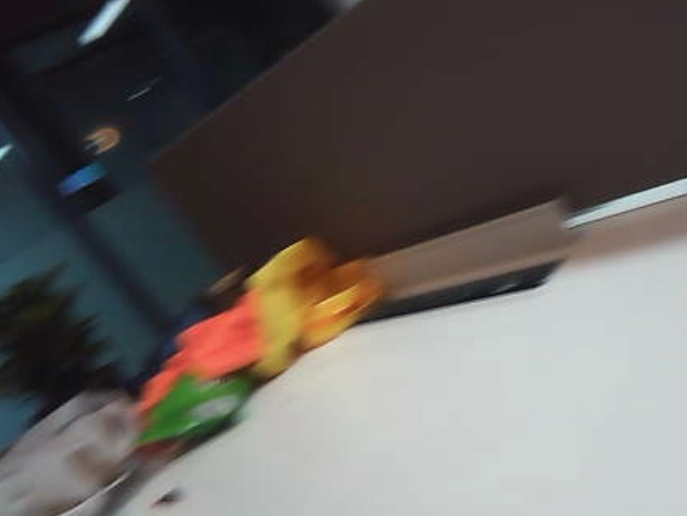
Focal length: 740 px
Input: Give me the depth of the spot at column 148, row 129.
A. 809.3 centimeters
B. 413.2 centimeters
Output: B. 413.2 centimeters
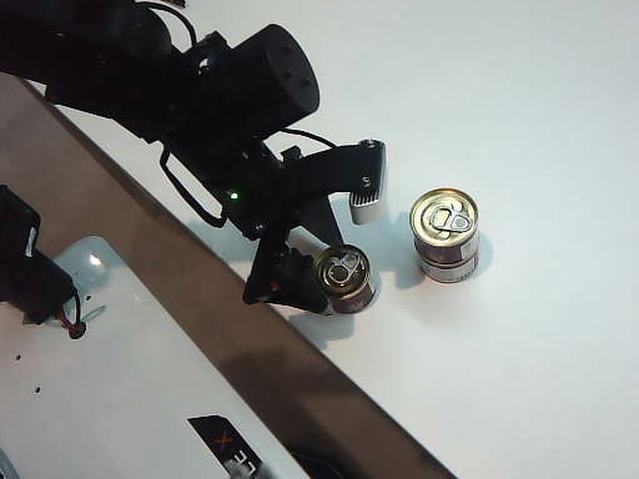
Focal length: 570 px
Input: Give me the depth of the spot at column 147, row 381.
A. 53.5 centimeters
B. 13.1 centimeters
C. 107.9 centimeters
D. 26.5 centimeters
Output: A. 53.5 centimeters
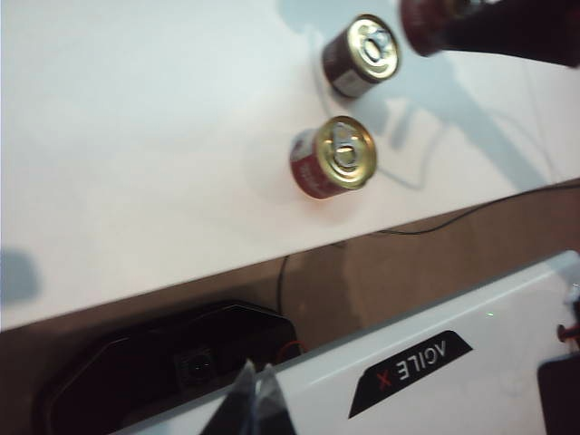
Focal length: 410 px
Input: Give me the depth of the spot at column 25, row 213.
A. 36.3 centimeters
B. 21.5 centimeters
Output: B. 21.5 centimeters
